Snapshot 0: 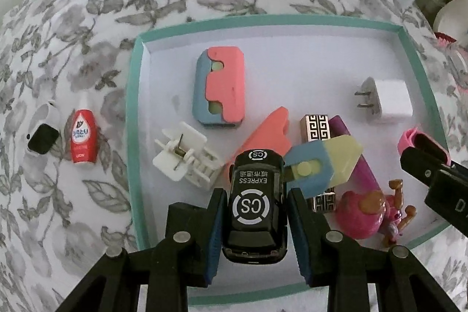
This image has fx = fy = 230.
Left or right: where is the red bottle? Left
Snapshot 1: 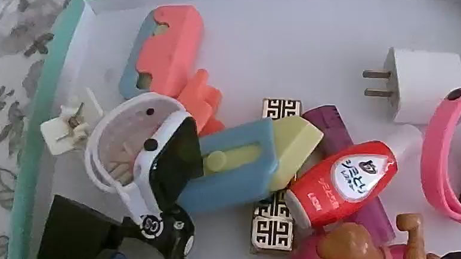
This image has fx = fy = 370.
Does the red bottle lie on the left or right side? Right
